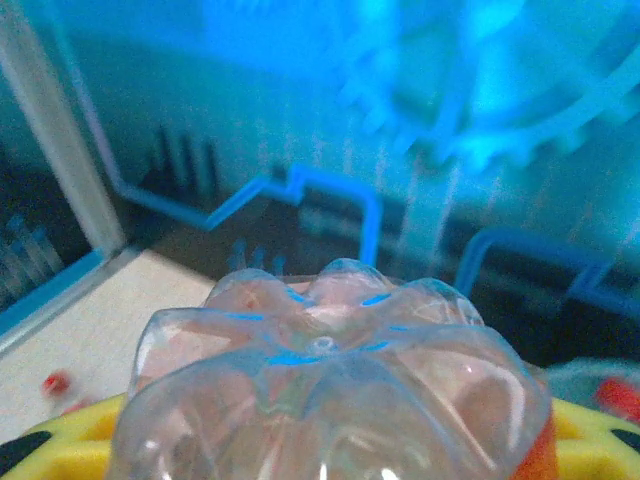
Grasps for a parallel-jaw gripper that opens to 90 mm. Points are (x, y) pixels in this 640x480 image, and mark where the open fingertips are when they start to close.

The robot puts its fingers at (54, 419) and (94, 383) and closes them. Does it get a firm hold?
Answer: No

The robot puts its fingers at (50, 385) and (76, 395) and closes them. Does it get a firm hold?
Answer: Yes

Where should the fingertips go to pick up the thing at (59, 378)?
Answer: [[40, 408], [80, 373]]

